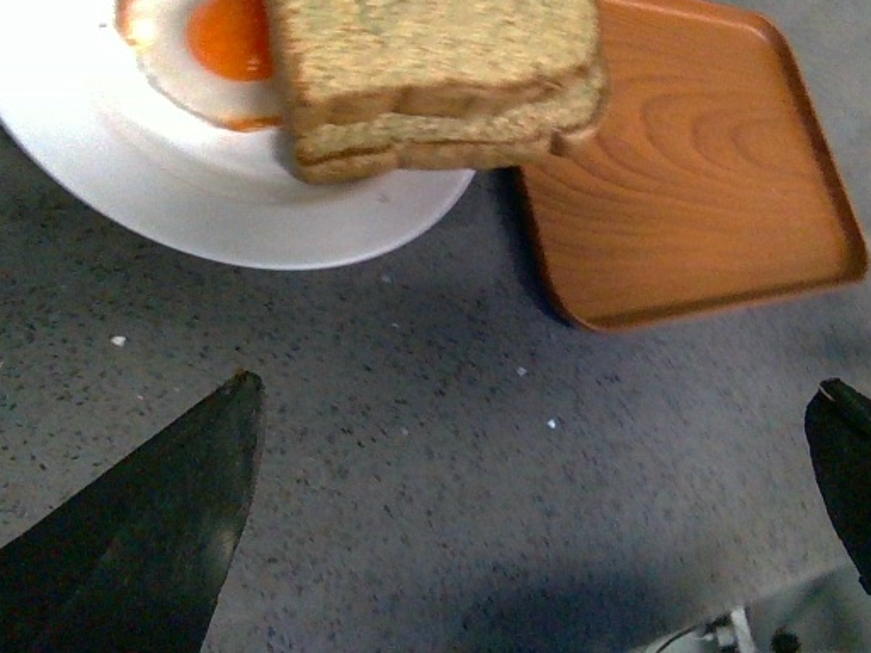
1. Work out how the tool tip must move in its own frame to touch the fried egg seen at 203,41. Report lengths in cm. Answer in JSON. Count right and down and forward as positive.
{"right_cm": -11.2, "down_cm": -1.0, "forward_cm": 19.0}
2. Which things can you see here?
I can see a white plate, a fried egg, sliced bread, a brown wood-grain tray, a speckled grey surface and two dark gripper fingers.
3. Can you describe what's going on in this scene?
A speckled dark grey surface holds a white plate with a fried egg and slices of bread, partly cut off at the top of the picture. Beside it is an empty brown tray with a wood-grain look. Two dark gripper fingers reach in from the left and right edges.
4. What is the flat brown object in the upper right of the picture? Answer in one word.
Tray
